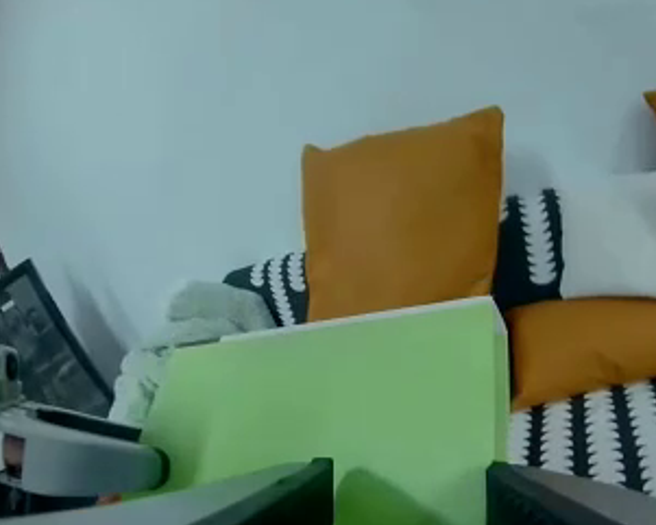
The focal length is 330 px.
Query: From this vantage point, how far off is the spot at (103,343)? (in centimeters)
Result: The camera is 178.6 cm from the spot at (103,343).
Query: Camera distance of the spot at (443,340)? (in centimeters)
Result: About 11.8 cm.
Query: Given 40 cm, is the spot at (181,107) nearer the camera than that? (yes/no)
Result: no
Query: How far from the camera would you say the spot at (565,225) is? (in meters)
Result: Maybe 0.441 m.
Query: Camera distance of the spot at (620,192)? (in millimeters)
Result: The spot at (620,192) sits about 355 mm away.
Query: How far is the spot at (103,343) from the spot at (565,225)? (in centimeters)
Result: The distance is about 222.3 cm.
